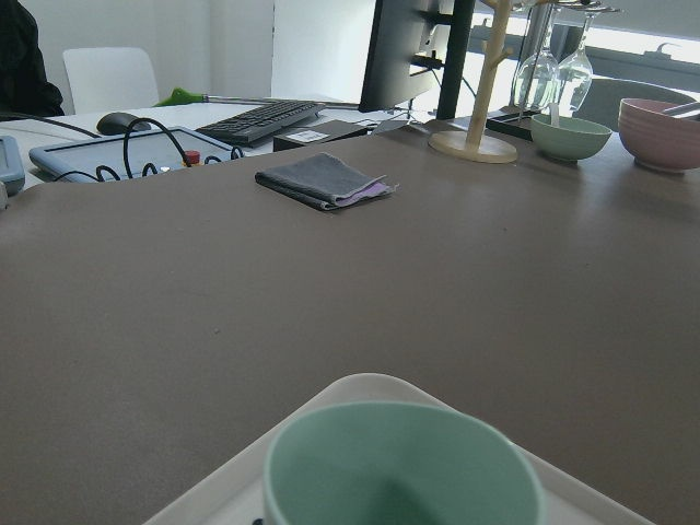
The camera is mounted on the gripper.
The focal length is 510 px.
Question: what depth is the spot at (x=668, y=177) at
Use meters. No need to be exact.
Answer: 0.86 metres

Question: I'd like the distance from the camera to the spot at (x=201, y=375). Use meters. No need to be exact.
Answer: 0.31 metres

Question: Find the distance between the spot at (x=308, y=220) and the camera. Use meters. No need to be exact.
Answer: 0.53 metres

